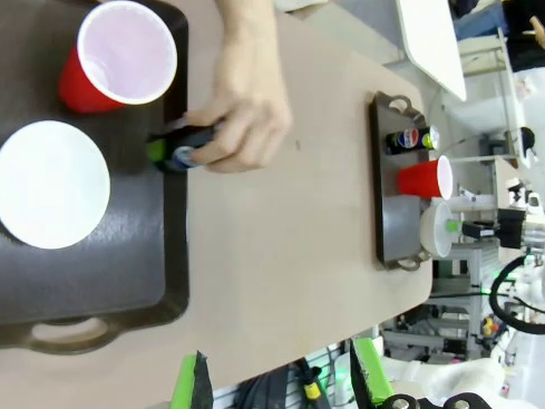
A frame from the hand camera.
Let me check the distance from the spot at (60, 31) to the spot at (363, 253).
A. 28 in
B. 287 in
C. 61 in
D. 132 in
A.
depth check: the spot at (12, 113) beyond the spot at (346, 129)?
A. No
B. Yes
A.
Estimate the camera's range to the spot at (363, 278).
A. 34 in
B. 70 in
C. 48 in
D. 101 in
A.
Which is further into the scene, the spot at (319, 119) or the spot at (60, 31)?
A. the spot at (60, 31)
B. the spot at (319, 119)
B.
